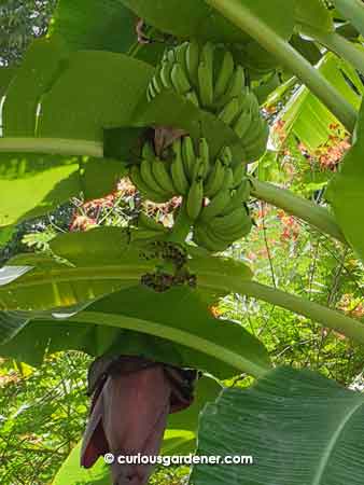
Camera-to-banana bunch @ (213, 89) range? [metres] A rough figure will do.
2.4 m
